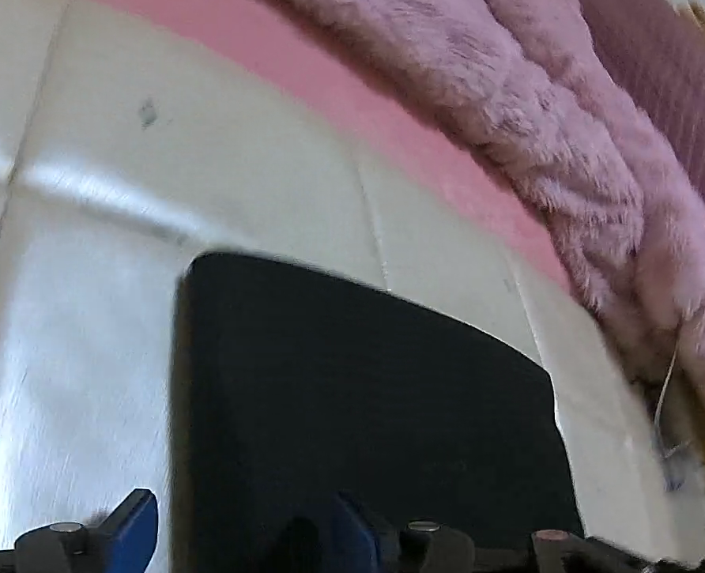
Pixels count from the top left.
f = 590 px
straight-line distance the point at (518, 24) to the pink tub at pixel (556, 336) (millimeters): not visible
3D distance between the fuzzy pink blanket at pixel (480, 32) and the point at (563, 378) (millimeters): 302
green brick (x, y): not in frame
